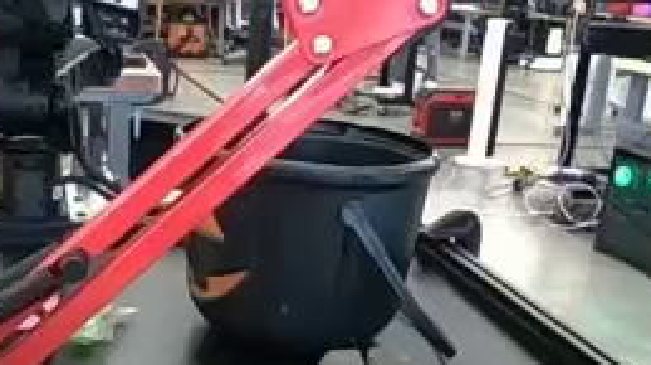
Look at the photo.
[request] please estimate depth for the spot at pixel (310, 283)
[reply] 1.7 ft
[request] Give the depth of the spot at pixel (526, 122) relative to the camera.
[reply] 18.4 ft
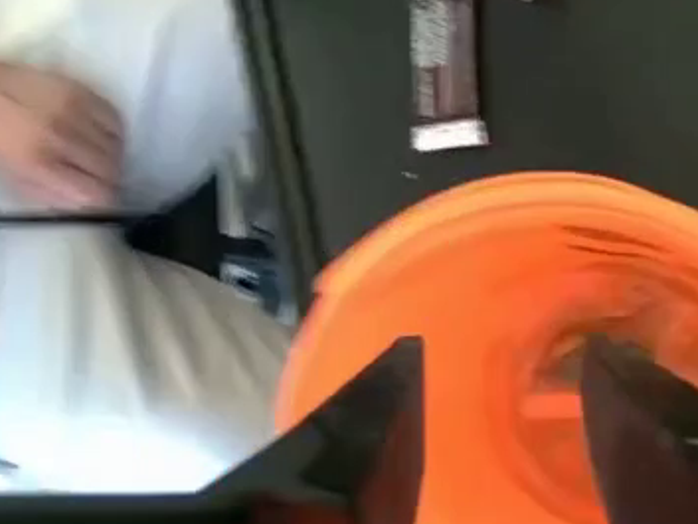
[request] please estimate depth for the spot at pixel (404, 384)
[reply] 0.3 ft
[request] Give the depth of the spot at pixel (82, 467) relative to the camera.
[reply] 2.0 ft
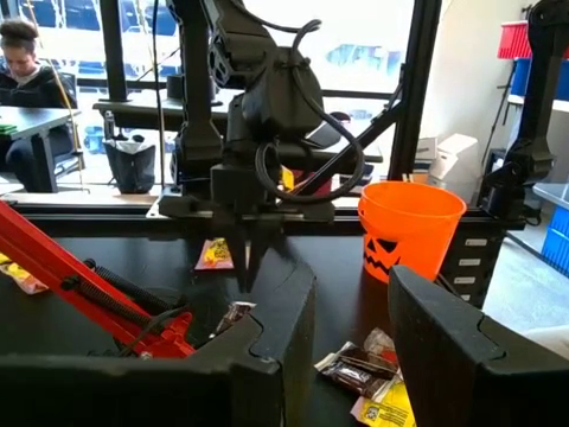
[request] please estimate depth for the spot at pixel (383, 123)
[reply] 2.1 ft
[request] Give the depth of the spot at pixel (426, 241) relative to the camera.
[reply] 1.6 ft
